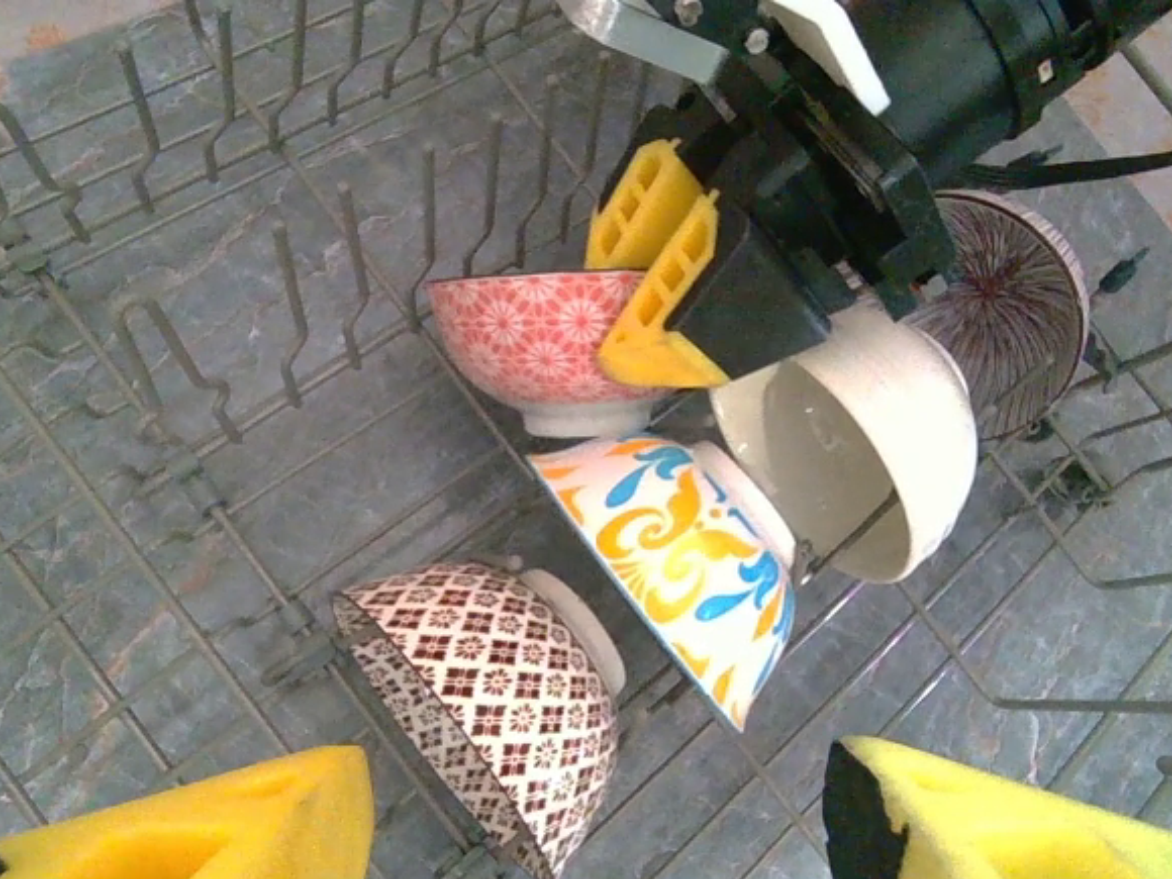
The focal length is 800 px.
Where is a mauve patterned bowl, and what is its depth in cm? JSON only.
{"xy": [477, 667], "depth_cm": 21.8}
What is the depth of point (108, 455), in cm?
32.9
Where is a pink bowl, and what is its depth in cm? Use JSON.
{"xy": [522, 334], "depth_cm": 25.5}
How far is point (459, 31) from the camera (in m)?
0.423
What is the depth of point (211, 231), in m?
0.363
